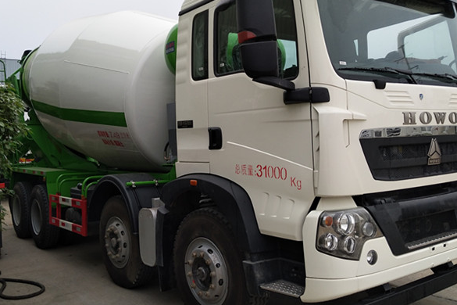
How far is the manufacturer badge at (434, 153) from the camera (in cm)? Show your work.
Edge pixels: (434, 138), (434, 165)
Physical span ≈ 20.7 cm
Span in the image = 165 - 138 = 27 px
Focal length ≈ 460 px
Depth = focal length × physical span / span in the image = 460 × 20.7 / 27 = 352.7 cm
